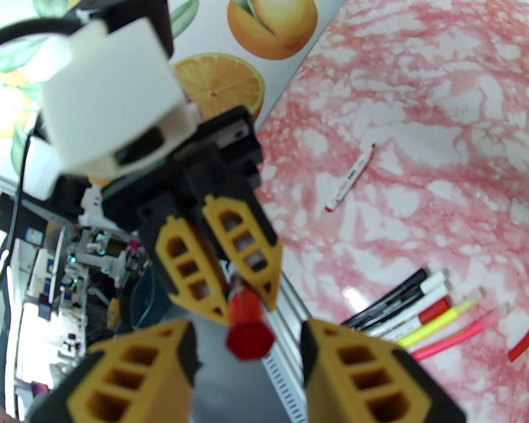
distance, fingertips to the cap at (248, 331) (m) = 0.011
